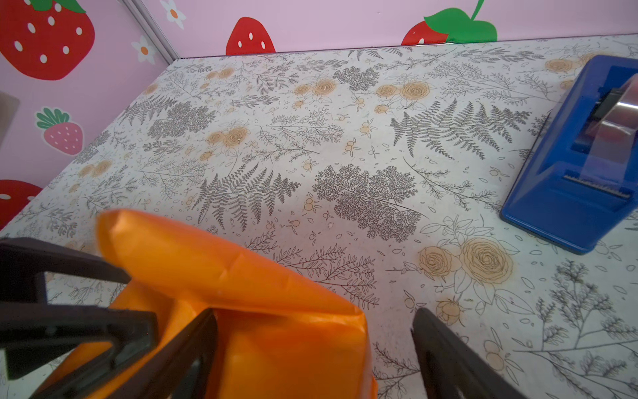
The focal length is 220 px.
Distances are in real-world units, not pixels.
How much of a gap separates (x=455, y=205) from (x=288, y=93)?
12.59 inches

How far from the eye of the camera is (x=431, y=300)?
197mm

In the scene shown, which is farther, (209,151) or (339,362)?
(209,151)

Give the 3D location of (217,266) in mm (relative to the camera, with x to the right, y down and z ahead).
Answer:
(-33, 20, 73)

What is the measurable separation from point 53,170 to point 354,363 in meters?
0.73

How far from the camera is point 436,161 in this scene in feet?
0.87

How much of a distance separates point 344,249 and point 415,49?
354 mm

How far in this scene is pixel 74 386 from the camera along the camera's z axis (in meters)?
0.09

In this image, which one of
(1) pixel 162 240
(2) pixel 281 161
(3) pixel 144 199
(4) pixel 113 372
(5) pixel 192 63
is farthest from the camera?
(5) pixel 192 63

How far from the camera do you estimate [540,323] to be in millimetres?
174

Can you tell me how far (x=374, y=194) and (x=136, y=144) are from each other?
46.7 cm

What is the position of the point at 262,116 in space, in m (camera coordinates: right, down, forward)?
(-0.100, -0.136, 0.388)

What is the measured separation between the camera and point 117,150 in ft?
1.44

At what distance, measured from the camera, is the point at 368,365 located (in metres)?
0.09

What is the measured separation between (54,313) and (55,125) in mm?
642

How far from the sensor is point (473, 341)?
0.18 m

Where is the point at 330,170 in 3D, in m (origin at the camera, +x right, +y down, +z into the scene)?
(0.014, -0.036, 0.294)

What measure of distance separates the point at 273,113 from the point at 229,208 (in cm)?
17.7

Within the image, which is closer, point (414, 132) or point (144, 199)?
point (414, 132)

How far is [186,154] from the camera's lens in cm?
38.1

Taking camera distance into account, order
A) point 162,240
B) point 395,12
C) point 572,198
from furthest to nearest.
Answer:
point 395,12
point 572,198
point 162,240

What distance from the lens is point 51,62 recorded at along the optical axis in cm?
45.1

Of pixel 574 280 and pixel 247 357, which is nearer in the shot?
pixel 247 357
